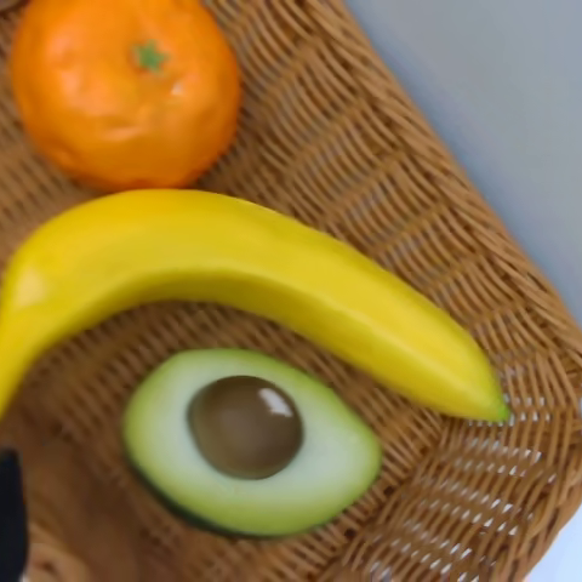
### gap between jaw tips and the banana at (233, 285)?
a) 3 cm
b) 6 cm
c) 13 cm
c

